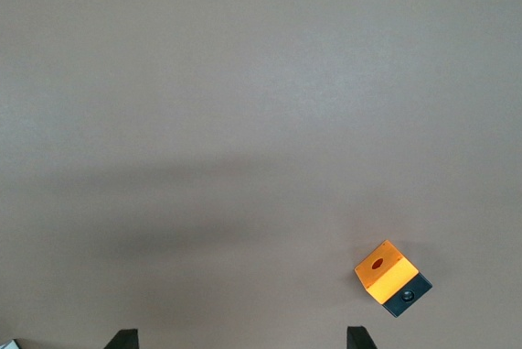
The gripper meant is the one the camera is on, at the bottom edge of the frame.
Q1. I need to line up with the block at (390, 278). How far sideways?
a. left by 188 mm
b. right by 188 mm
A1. b.

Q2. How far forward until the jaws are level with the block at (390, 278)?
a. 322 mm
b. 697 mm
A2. a.

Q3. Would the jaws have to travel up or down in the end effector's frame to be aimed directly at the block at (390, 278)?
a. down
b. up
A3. a.

